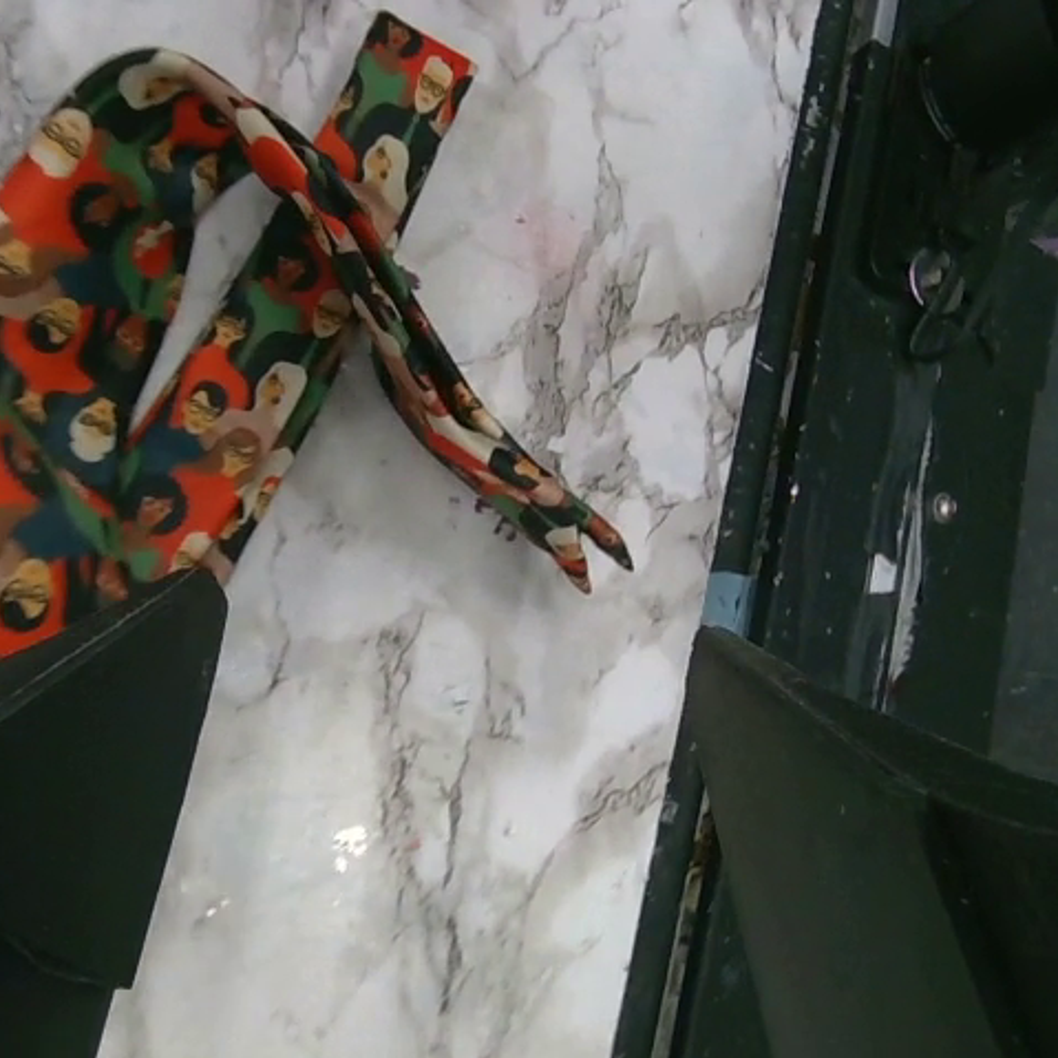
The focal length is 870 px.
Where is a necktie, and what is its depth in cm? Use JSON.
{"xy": [58, 506], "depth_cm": 20.5}
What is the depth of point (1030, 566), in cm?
38.4
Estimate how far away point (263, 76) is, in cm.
27.9
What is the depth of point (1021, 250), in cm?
39.3
